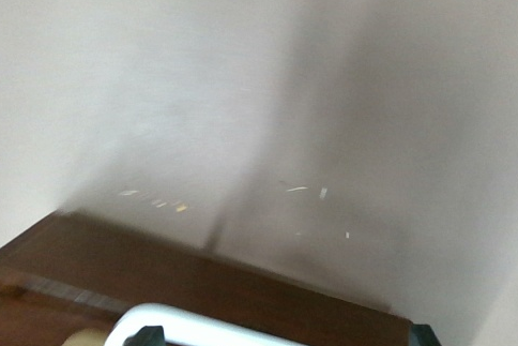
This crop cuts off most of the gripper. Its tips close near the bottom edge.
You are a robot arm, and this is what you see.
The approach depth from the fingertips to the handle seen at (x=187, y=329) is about 4.6 centimeters.
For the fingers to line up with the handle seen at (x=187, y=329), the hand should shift 5.4 centimeters left.
